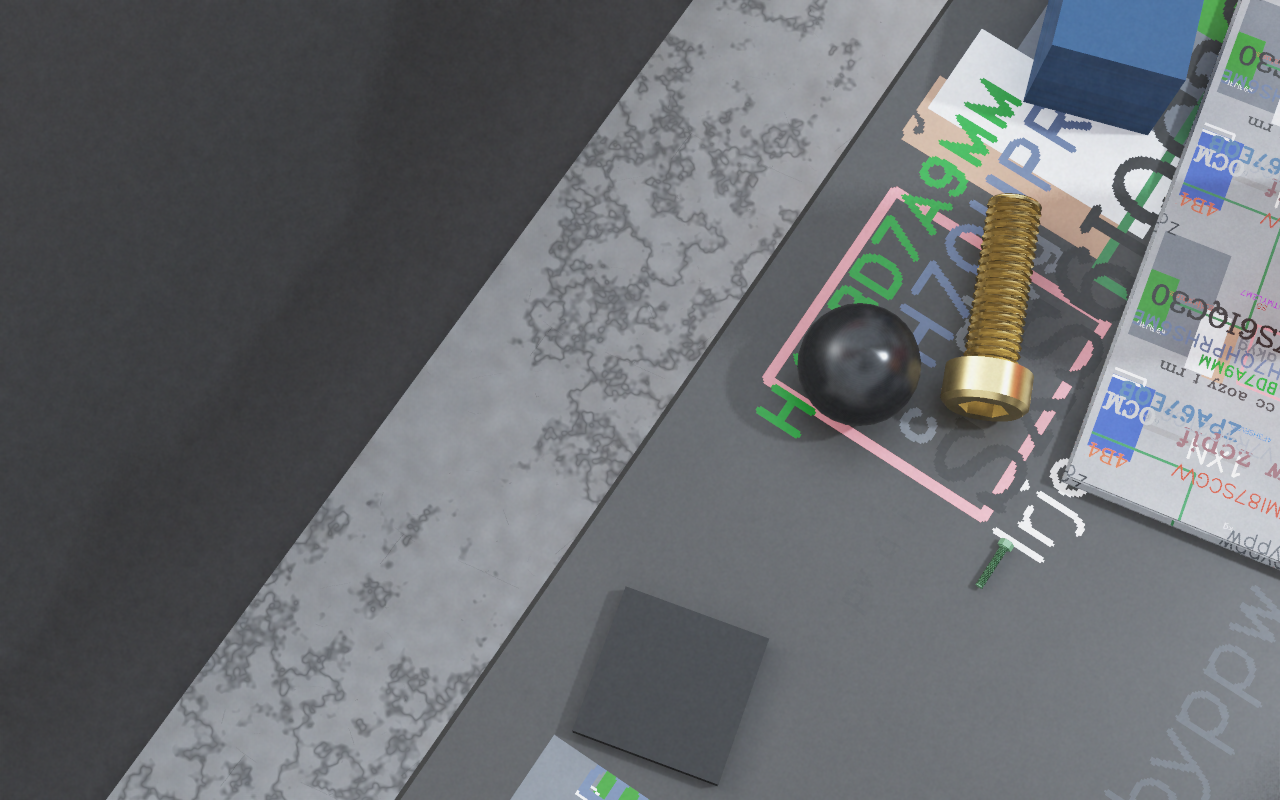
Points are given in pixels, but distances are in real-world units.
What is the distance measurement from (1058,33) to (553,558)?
0.853 m

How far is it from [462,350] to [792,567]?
2.829ft

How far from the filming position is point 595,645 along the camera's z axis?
0.656 meters

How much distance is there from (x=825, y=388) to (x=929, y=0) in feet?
3.324

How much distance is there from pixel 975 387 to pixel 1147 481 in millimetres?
72

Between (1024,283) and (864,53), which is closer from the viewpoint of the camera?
(1024,283)

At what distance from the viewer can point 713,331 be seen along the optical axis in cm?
150.7

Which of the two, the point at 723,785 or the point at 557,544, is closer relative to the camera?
the point at 723,785

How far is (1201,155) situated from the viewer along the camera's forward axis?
2.290ft

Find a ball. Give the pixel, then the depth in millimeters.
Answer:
[859, 364], 641 millimeters

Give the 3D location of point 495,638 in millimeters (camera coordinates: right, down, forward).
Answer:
(-109, 180, 1438)

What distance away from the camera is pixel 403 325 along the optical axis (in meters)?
1.376

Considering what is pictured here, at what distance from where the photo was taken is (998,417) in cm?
67.1

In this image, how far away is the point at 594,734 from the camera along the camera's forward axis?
2.101 ft

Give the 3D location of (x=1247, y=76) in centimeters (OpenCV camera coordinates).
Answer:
(22.6, -12.0, 70.7)

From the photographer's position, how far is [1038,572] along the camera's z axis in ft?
2.183

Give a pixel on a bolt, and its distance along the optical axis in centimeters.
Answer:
(995,561), 66.3 centimeters

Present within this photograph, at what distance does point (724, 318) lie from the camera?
4.954 ft

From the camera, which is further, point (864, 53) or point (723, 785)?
point (864, 53)
